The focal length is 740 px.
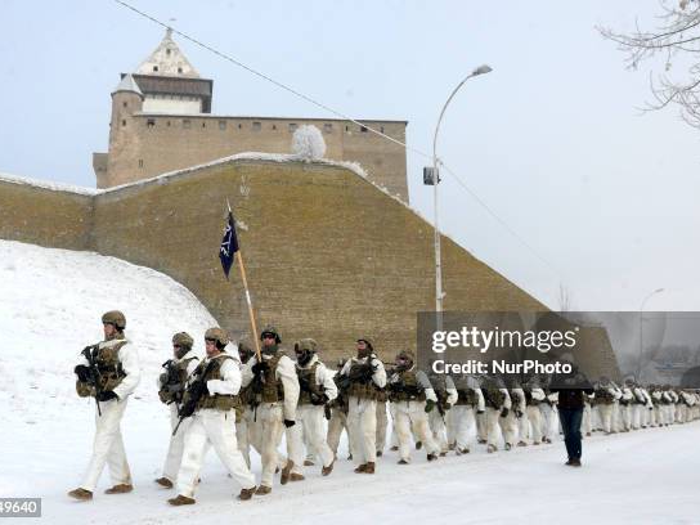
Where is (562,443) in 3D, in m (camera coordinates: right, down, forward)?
(5.04, 4.27, 17.62)

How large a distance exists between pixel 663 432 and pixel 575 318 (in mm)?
24022

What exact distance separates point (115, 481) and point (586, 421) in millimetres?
14844

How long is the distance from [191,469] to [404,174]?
5982 centimetres

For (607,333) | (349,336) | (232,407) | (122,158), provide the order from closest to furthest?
(232,407) → (349,336) → (607,333) → (122,158)

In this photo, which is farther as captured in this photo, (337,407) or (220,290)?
(220,290)

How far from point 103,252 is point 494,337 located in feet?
63.6

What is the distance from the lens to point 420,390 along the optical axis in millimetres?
13186

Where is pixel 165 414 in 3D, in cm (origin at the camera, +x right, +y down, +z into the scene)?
(-454, 375, 1827)

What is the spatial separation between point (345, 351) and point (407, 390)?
60.0 ft

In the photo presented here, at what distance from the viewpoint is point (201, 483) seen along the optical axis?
33.1 feet

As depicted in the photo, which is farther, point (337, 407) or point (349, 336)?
point (349, 336)

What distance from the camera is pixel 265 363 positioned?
980cm

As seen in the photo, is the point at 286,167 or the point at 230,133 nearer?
the point at 286,167

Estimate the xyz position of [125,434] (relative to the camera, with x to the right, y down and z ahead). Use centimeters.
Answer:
(-456, 349, 1509)

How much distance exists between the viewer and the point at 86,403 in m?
17.9

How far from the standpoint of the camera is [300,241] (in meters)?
32.7

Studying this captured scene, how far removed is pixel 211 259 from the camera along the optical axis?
106 ft

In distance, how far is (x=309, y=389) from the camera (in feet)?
35.4

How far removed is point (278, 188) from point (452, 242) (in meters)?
8.44

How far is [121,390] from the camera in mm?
8713

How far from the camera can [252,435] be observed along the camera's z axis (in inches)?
411

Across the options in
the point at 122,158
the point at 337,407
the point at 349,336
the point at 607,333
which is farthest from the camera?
the point at 122,158
